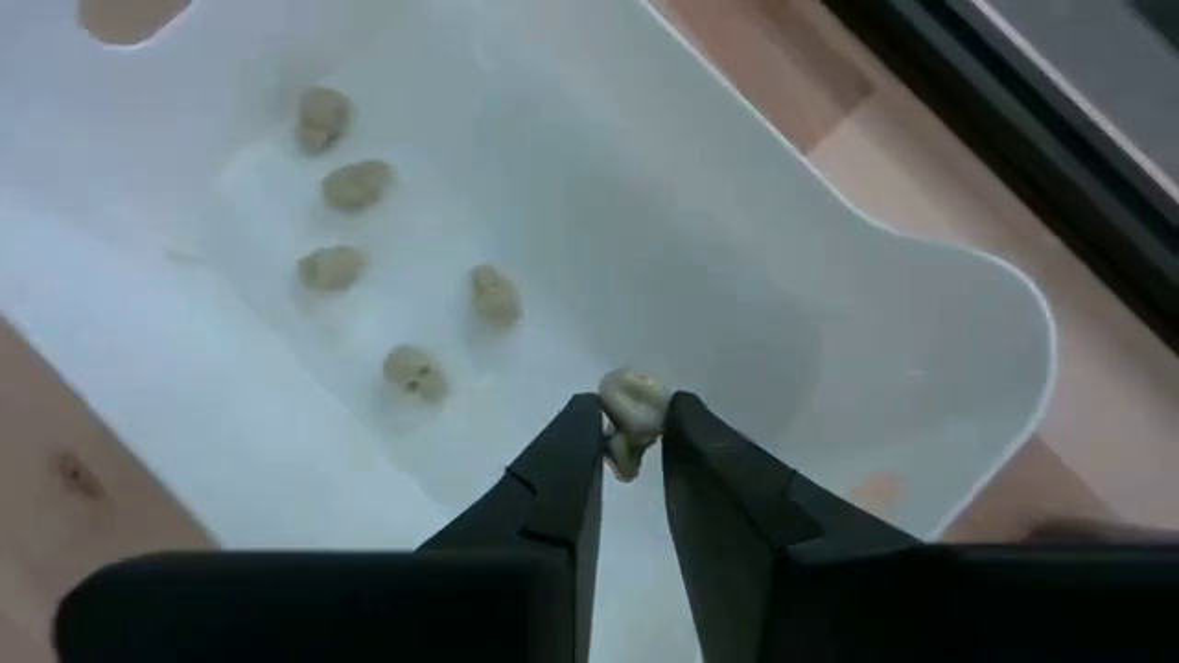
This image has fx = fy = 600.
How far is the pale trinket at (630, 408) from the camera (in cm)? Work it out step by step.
Real size ~ 1.8 cm
Edge pixels: (616, 473), (639, 372)
Size in the image = sqrt((639 - 616)**2 + (473 - 372)**2) = 104 px
Depth = focal length * real size / size in the image = 600 * 1.8 / 104 = 10.4 cm
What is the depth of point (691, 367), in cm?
18.1
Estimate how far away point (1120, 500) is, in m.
0.186
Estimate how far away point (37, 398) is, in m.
0.181
